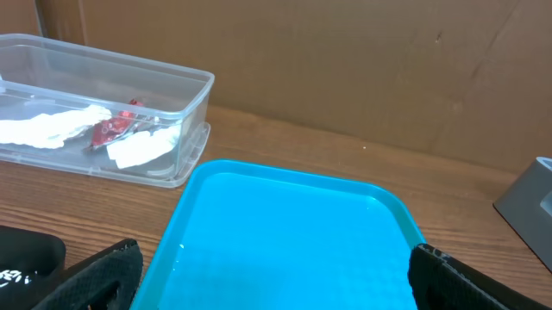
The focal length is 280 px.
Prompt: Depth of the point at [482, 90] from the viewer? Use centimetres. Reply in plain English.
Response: The camera sees the point at [482, 90] at a depth of 54.9 centimetres.

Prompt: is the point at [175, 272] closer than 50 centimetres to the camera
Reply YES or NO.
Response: YES

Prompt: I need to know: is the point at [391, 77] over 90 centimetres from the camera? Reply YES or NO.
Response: NO

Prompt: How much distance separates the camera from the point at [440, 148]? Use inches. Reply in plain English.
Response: In this image, the depth of the point at [440, 148] is roughly 24.4 inches.

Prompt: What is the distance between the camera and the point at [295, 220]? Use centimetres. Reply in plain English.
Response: In camera coordinates, the point at [295, 220] has a depth of 35.2 centimetres.

